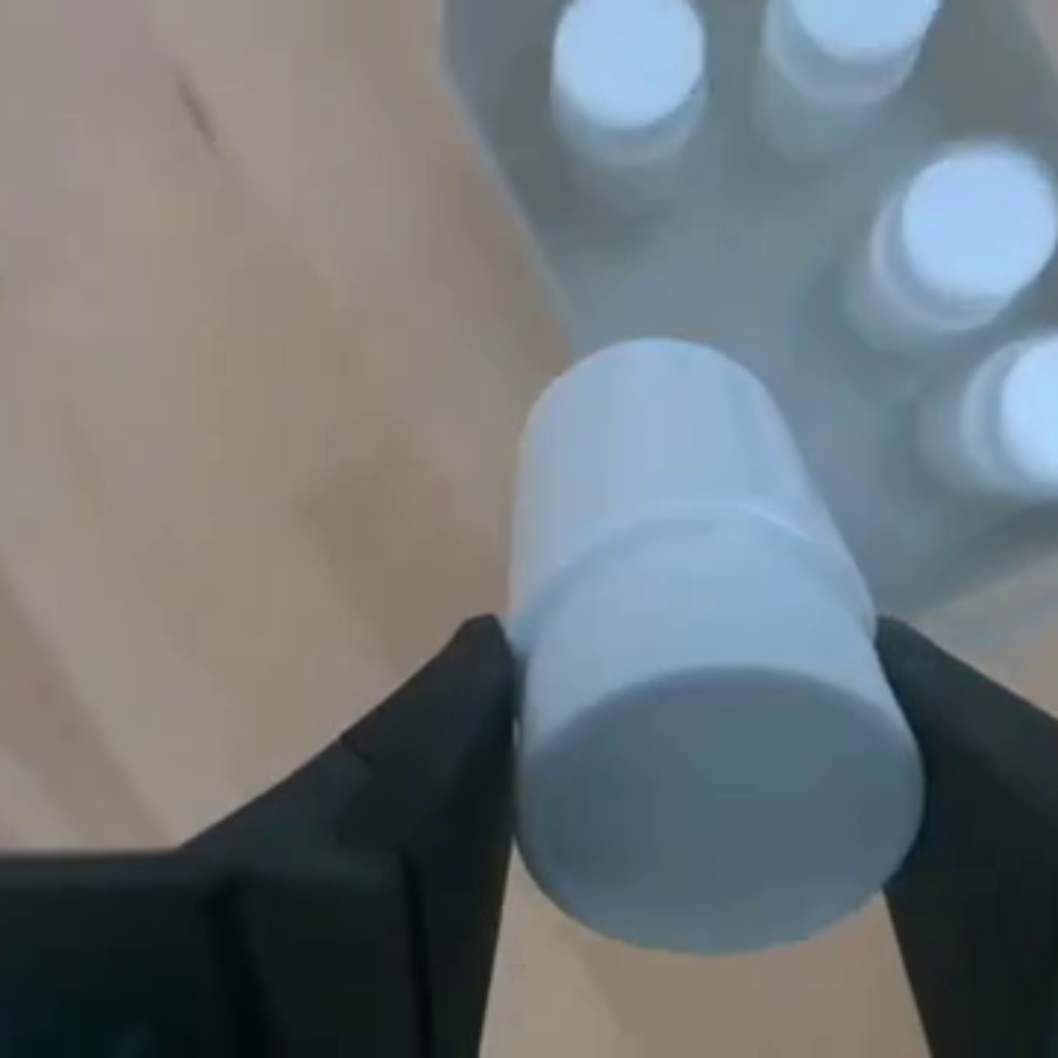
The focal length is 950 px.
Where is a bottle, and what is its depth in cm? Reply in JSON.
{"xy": [968, 224], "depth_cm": 22.9}
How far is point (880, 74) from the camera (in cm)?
23.4
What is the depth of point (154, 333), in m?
0.31
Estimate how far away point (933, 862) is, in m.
0.08
